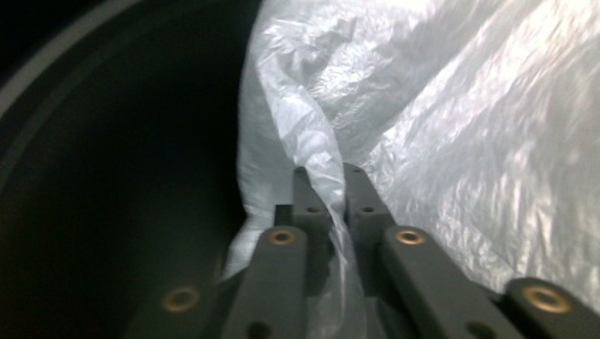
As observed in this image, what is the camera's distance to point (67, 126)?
0.136 meters

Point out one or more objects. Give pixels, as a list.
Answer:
- thin film (333,212)
